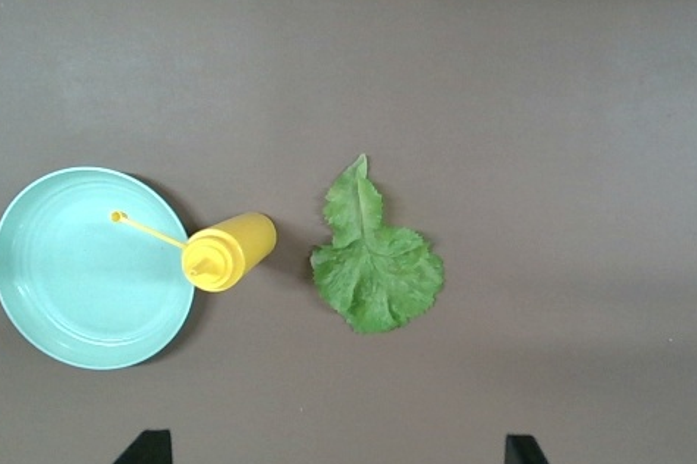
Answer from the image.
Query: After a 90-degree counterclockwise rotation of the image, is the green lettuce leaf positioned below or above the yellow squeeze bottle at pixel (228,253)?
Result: above
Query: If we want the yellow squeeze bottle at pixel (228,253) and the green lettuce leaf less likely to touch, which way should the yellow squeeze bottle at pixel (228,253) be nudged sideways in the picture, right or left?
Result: left
